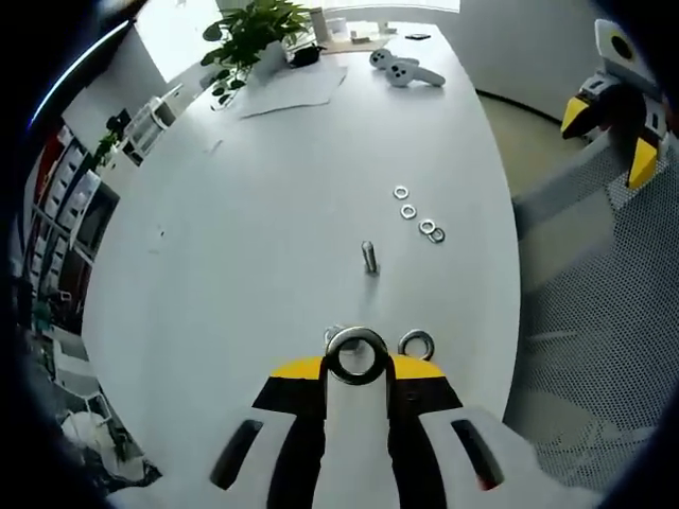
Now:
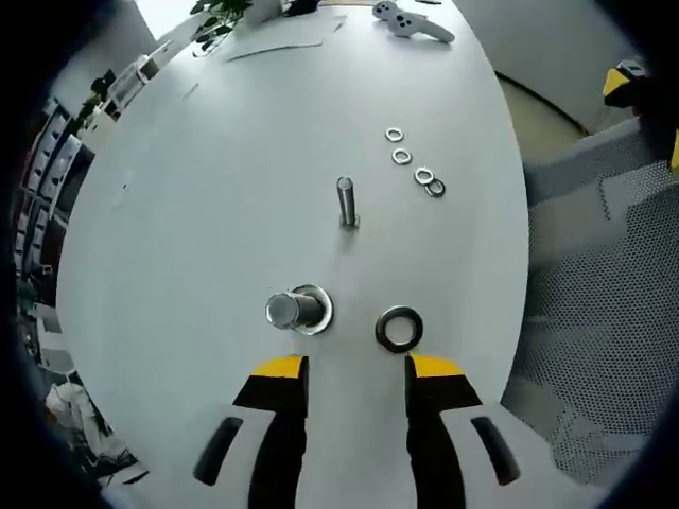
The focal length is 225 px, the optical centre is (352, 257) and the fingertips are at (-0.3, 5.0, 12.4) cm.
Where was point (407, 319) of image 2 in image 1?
[422, 340]
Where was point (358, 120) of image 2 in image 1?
[369, 181]
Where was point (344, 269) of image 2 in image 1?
[372, 306]
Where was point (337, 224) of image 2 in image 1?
[363, 271]
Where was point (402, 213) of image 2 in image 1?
[412, 260]
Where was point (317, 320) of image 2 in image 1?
[354, 345]
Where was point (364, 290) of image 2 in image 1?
[388, 320]
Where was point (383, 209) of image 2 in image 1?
[396, 258]
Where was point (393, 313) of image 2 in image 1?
[410, 336]
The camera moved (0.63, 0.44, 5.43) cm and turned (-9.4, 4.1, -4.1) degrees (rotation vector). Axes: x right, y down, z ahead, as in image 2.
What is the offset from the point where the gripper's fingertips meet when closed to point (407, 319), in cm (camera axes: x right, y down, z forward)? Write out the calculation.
In image 1: (422, 340)
Lens distortion: too large to triangulate
Estimated depth ≈ 16.4 cm
Right of the camera ≈ 4.3 cm
Down from the camera ≈ 4.8 cm
From the fingertips = (right, down, depth) - fingertips = (4.3, 4.8, 16.4) - (-0.3, 5.0, 12.4) = (4.6, -0.2, 4.0) cm
Between the fingers? no
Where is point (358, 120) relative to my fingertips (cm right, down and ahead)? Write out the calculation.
In image 1: (369, 181)
Lens distortion: too large to triangulate
Estimated depth ≈ 21.0 cm
Right of the camera ≈ 0.6 cm
Down from the camera ≈ -14.8 cm
From the fingertips = (right, down, depth) - fingertips = (0.6, -14.8, 21.0) - (-0.3, 5.0, 12.4) = (0.9, -19.8, 8.6) cm
Between the fingers? no
